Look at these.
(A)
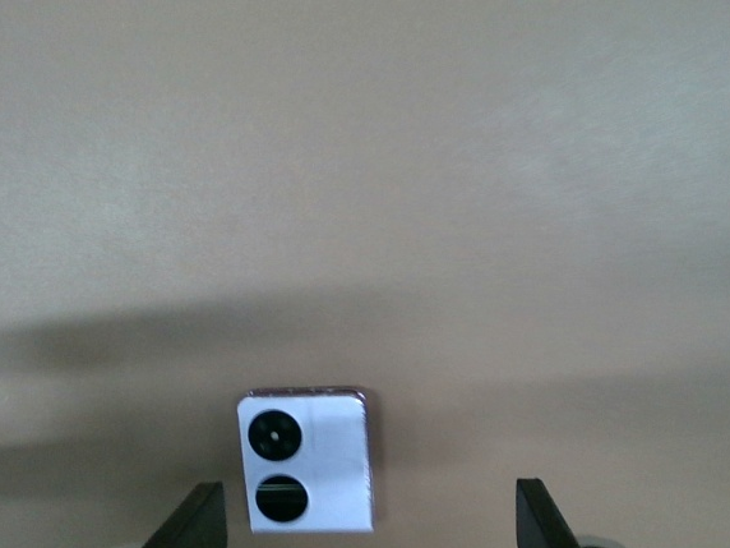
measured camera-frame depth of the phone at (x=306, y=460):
281 millimetres
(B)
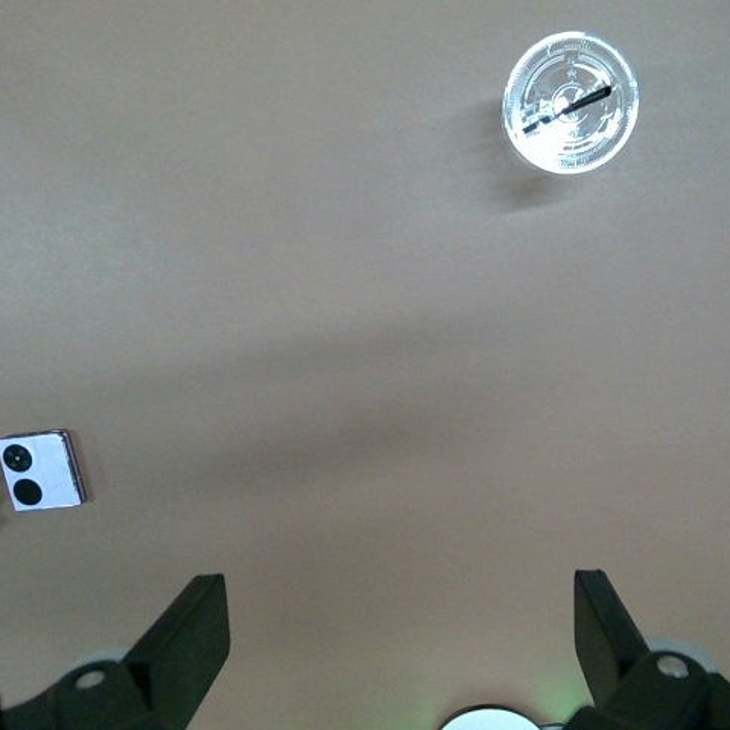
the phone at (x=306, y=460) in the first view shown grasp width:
74 millimetres
